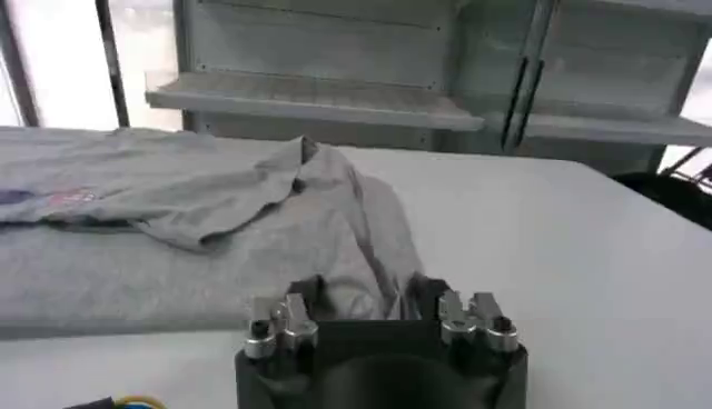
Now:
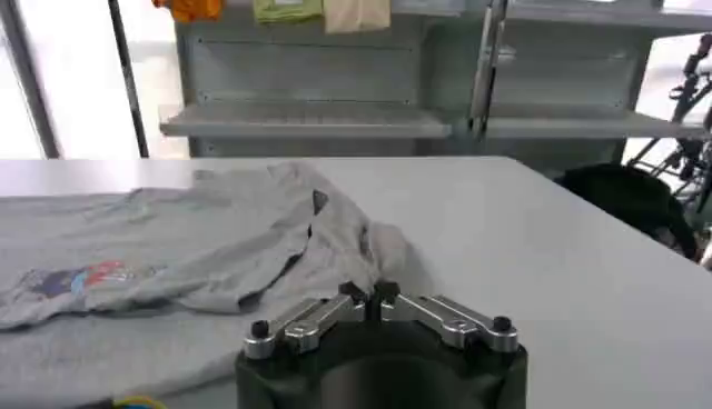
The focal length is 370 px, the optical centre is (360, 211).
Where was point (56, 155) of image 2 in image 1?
[34, 122]
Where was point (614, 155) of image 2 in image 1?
[651, 163]
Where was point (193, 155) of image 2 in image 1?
[186, 128]
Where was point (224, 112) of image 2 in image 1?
[222, 85]
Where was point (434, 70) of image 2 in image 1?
[465, 54]
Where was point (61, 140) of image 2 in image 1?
[41, 107]
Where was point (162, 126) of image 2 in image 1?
[149, 95]
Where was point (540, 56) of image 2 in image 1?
[582, 46]
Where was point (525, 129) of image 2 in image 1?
[566, 129]
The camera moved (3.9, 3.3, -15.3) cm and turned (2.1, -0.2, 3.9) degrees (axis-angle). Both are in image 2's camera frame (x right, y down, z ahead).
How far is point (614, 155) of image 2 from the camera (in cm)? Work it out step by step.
Same point in image 1: (651, 163)
Lens distortion: small
Corrected for the turn = (651, 163) rotated by (-2.1, 0.2, -3.9) degrees = (648, 157)
Shift in x = 648 - 614 = 34 px
Pixels from centre = 648 - 360 = 288 px
Depth = (focal length × move right - pixels from centre × move ahead) / shift = (370 × 3.9 - 288 × (-15.3)) / 34 = (1443 - (-4406.4)) / 34 = 5849.4 / 34 = 172.0 cm
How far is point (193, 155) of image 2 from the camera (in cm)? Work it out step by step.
Same point in image 1: (186, 128)
Lens distortion: small
Corrected for the turn = (186, 128) rotated by (-2.1, 0.2, -3.9) degrees = (184, 154)
Shift in x = 184 - 193 = -9 px, too small to triangulate
Depth by eye ≈ 147.5 cm
